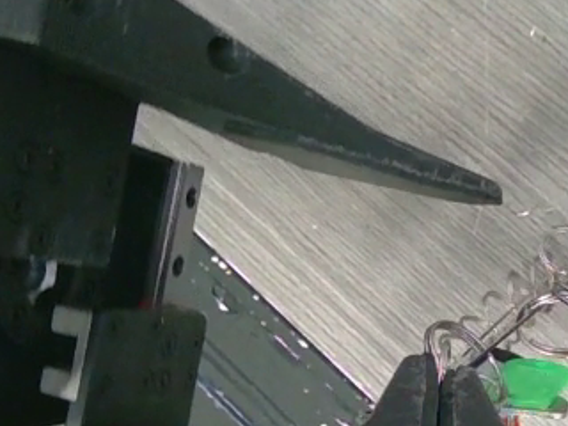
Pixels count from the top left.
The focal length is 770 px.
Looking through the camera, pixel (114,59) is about 0.16 meters away.
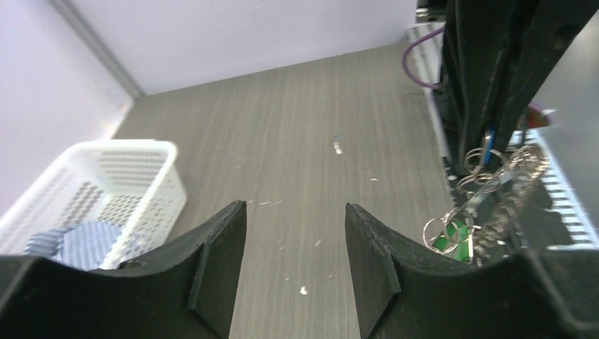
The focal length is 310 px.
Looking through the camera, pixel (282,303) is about 0.37 meters away.
